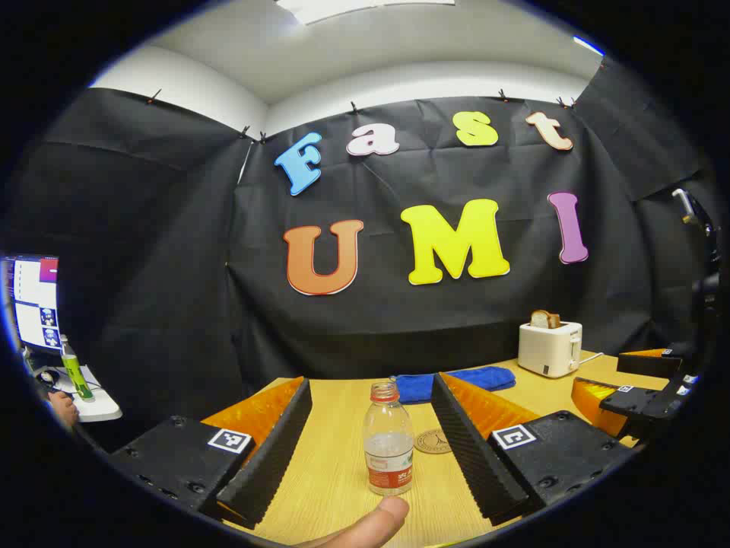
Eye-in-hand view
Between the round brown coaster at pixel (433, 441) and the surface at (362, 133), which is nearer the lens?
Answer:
The round brown coaster at pixel (433, 441) is the nearer one.
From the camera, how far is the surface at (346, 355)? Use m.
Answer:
Estimated at 0.733 m.
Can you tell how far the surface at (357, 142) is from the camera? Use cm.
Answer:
That's 88.4 cm.
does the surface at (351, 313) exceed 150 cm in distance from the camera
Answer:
nope
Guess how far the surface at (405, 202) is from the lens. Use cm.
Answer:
Somewhere near 79.1 cm.
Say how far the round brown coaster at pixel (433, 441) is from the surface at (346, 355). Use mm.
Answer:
Close to 459 mm.
